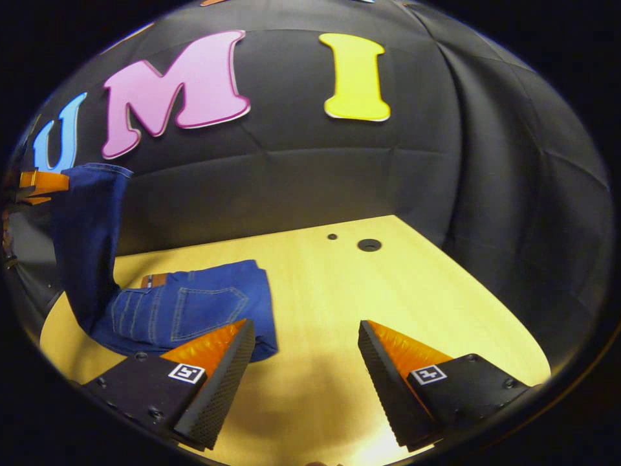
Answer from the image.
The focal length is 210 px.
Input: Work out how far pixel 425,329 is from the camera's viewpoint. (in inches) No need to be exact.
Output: 9 inches
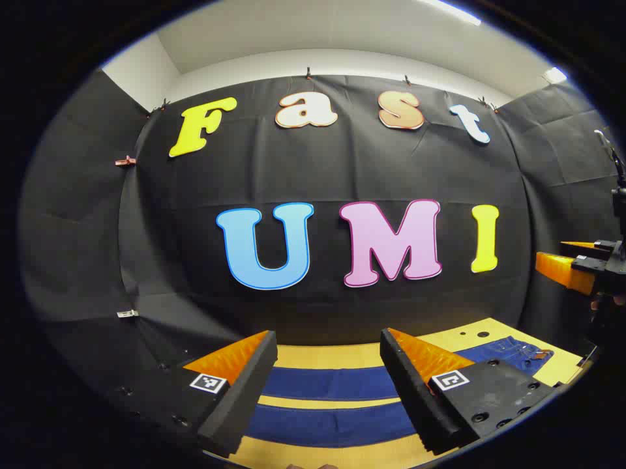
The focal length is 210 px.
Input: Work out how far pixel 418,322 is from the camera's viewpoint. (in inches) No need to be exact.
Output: 25 inches
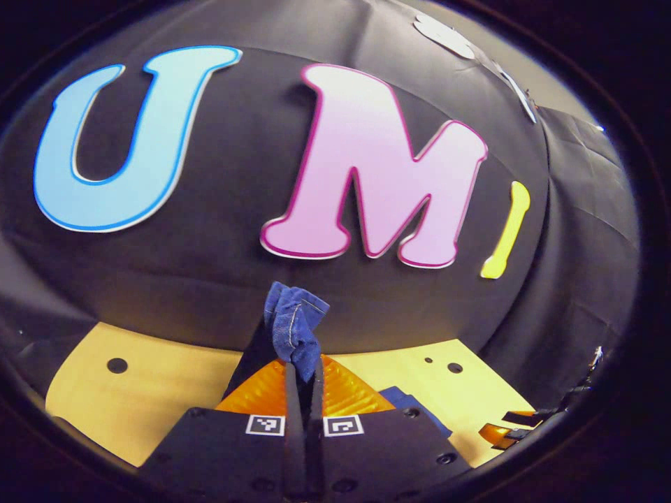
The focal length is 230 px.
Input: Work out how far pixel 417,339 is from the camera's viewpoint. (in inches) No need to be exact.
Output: 21 inches
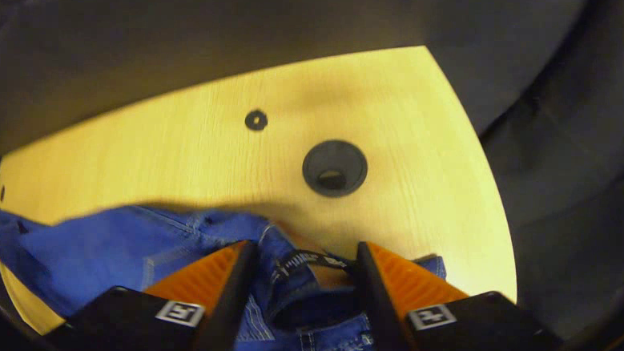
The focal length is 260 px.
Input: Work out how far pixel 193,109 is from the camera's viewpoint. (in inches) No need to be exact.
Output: 11 inches
